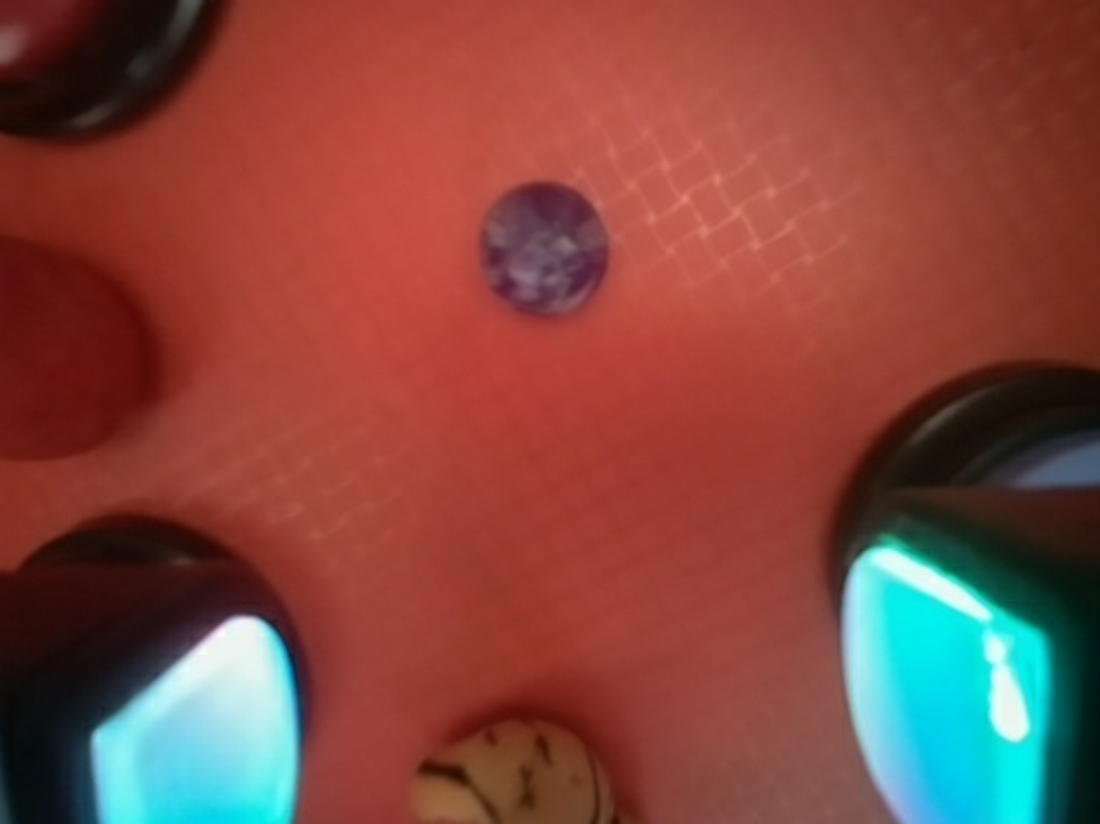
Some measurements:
### Does a 40 millimetres opening suffice to grasp the ball at [541, 247] across its width? (yes/no)
Yes.

### How far does the ball at [541, 247] lie from the point of view of this shot?
135 millimetres.

